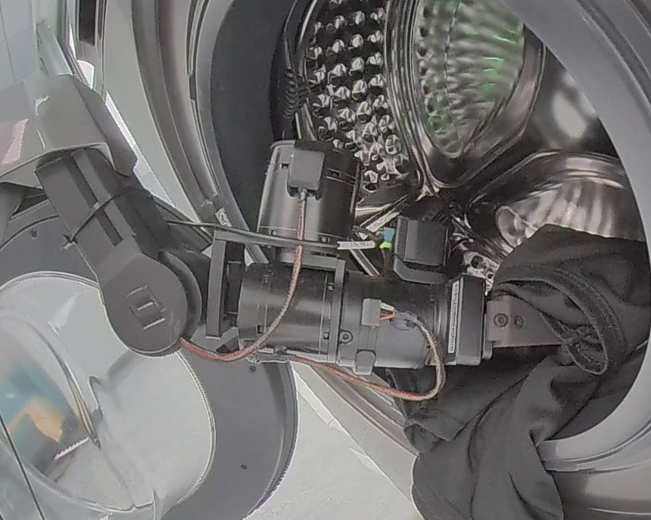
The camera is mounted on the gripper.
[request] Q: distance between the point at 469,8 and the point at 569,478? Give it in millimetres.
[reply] roughly 463 millimetres
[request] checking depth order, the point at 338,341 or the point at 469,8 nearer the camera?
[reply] the point at 338,341
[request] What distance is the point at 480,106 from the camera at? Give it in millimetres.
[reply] roughly 431 millimetres
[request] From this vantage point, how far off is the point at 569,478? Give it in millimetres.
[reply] roughly 186 millimetres
